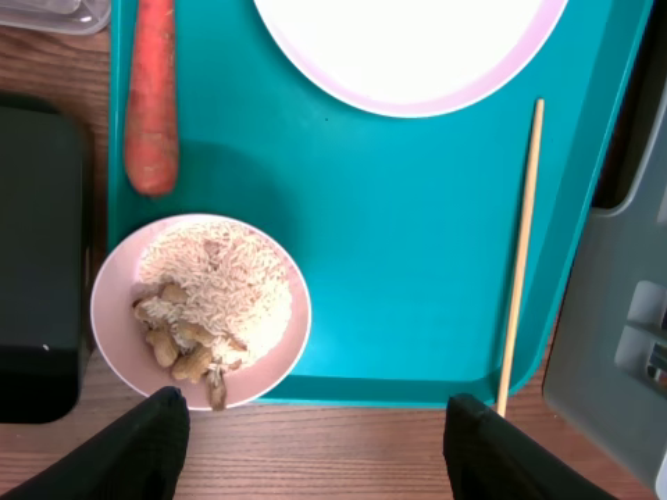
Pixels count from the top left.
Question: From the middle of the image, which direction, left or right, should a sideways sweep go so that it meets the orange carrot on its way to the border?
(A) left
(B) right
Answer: A

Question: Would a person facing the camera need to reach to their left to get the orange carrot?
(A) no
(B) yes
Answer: A

